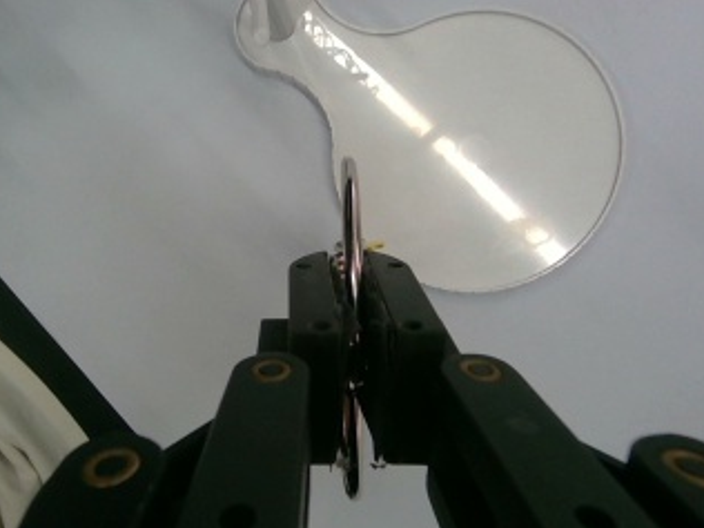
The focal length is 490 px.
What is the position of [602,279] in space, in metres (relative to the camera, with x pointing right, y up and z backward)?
(0.152, -0.010, -0.311)

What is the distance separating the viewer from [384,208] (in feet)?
1.001

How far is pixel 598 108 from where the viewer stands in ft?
0.978

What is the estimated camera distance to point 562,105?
299mm

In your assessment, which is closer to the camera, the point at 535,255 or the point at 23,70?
the point at 535,255

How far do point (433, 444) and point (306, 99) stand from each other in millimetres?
273

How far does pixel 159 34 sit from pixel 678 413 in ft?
1.352

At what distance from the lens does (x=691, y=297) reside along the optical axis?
0.309 meters

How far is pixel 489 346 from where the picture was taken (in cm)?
31.9

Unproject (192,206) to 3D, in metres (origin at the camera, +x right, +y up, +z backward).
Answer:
(-0.110, 0.040, -0.324)

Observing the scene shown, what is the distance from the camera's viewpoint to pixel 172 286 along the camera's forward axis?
1.080ft

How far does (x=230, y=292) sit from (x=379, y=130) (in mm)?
145

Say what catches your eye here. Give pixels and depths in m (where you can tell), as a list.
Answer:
- glossy round lobe (489, 141): 0.301 m
- ring (348, 237)

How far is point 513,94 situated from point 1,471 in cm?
49.8

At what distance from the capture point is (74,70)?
322 millimetres

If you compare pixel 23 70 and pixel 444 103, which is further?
pixel 23 70

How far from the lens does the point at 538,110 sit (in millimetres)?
299

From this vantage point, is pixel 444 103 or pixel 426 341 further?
pixel 444 103
